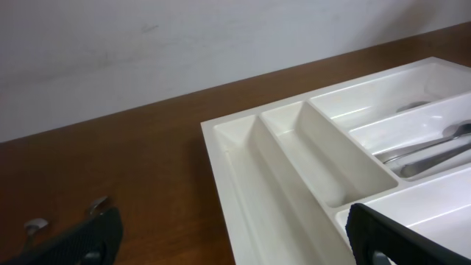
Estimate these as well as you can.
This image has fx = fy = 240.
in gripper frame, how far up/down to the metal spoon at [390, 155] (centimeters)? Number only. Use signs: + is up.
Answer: -9.4
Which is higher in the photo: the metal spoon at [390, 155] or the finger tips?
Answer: the metal spoon at [390, 155]
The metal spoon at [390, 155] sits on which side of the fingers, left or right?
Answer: right
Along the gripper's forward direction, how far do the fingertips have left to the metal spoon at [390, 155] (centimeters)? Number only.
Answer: 20.1
